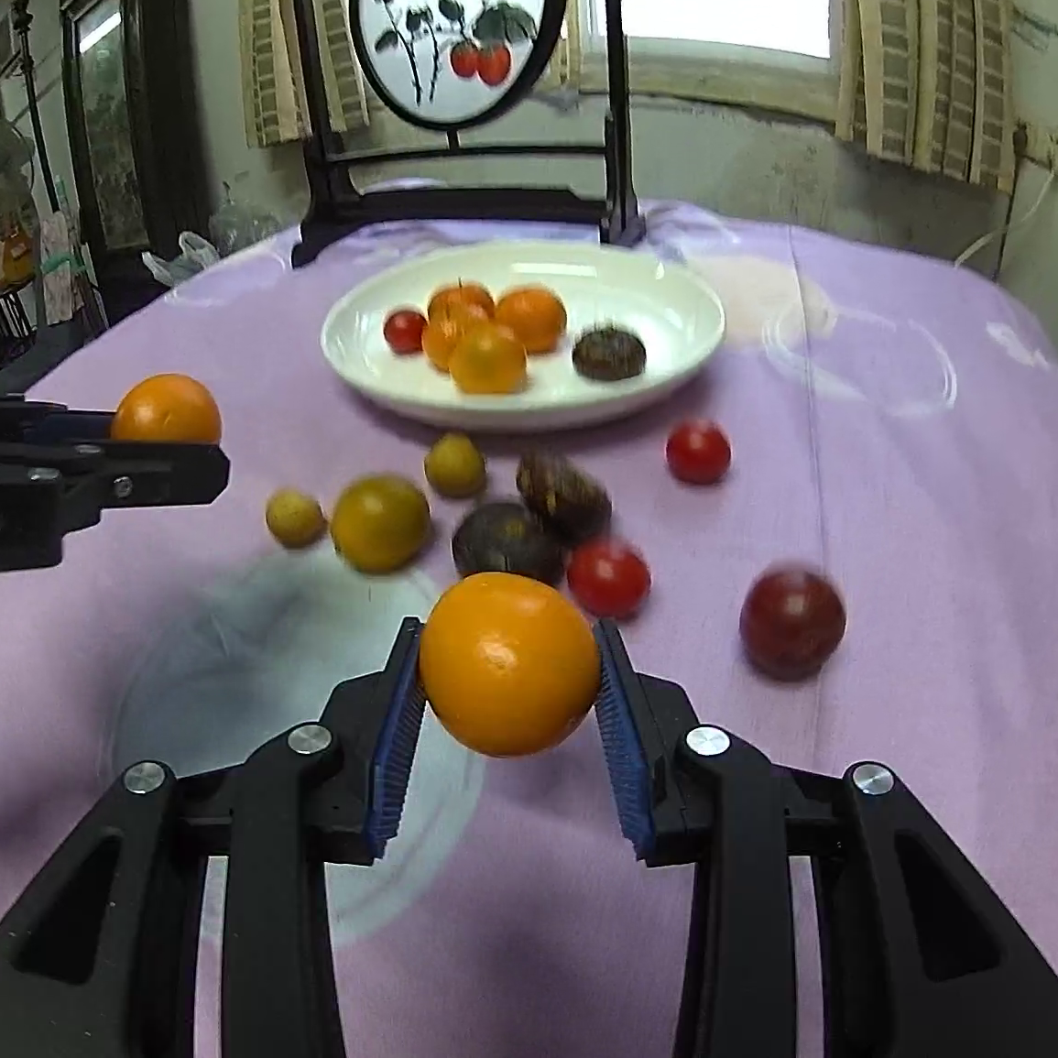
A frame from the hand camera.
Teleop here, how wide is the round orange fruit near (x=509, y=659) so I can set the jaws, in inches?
1.3 in

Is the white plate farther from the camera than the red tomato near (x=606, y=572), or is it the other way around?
the white plate

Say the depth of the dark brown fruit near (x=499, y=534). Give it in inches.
8.5 in

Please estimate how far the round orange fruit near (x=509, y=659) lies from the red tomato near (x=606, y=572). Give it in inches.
4.1 in

